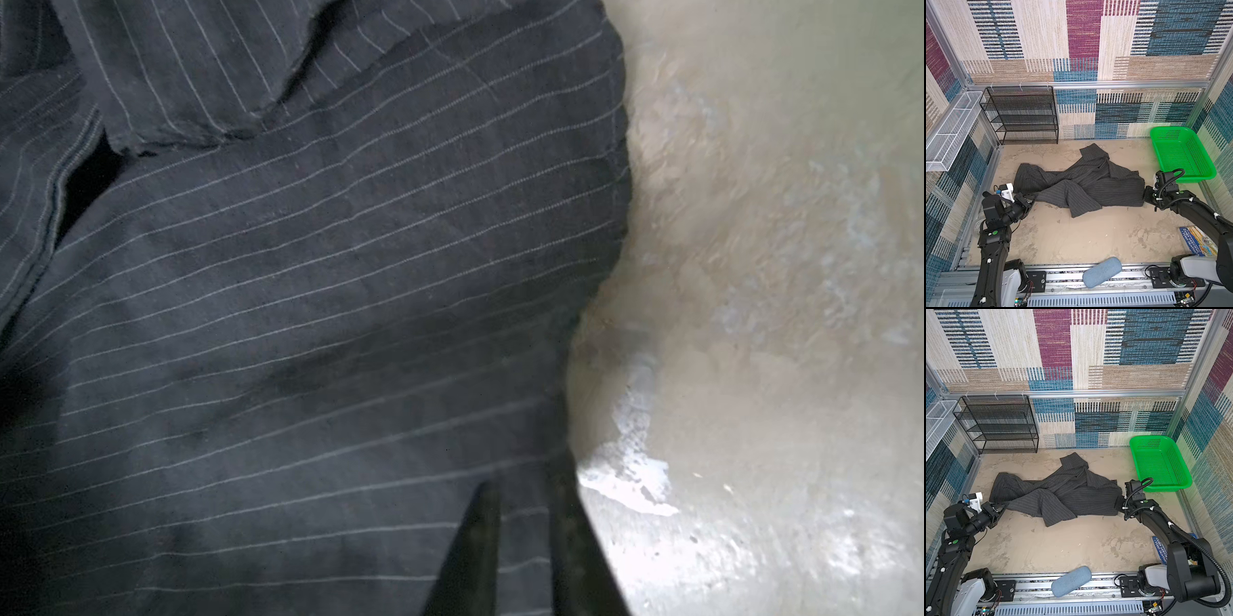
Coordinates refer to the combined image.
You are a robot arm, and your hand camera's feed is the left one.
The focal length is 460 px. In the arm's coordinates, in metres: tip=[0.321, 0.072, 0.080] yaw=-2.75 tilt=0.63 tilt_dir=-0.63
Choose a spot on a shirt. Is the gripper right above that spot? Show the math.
Shirt: at (270, 274)
Spot straight below the gripper: (589, 423)
Offset right in the image ≈ -0.126 m
Offset up in the image ≈ 0.049 m
Image right, in the arm's axes = (cos(yaw), sin(yaw)) = (cos(-2.75), sin(-2.75)) = (-0.924, -0.382)
Image up, in the arm's axes = (-sin(yaw), cos(yaw)) = (0.382, -0.924)
Move = offset right × image right + offset up × image up = -0.126 × (-0.924, -0.382) + 0.049 × (0.382, -0.924) = (0.135, 0.003) m
New position = tip + move = (0.321, 0.072) + (0.135, 0.003) = (0.456, 0.075) m
Distance to move = √(0.135² + 0.003²) = 0.135 m
Lined up (within 0.02 m)? 0.135 ≥ 0.02, so no
